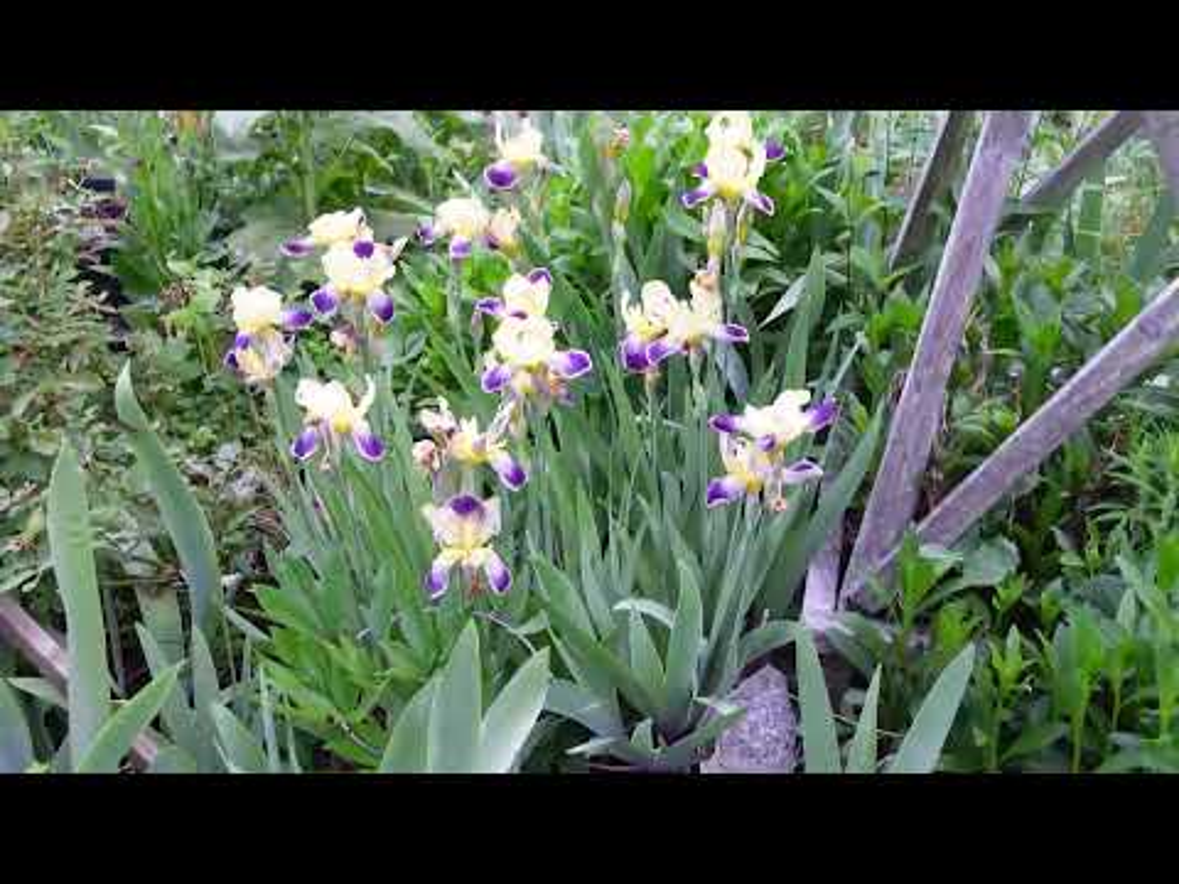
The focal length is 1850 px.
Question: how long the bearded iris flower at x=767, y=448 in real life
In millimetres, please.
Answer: 143 millimetres

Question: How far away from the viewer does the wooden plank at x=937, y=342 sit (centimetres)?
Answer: 181.4 centimetres

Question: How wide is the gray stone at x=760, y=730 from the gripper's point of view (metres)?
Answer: 0.102 metres

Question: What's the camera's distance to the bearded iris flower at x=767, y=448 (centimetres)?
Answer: 164.9 centimetres

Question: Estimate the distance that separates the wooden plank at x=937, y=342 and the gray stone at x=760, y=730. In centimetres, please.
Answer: 41.6 centimetres

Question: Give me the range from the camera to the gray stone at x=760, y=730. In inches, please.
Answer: 70.4 inches

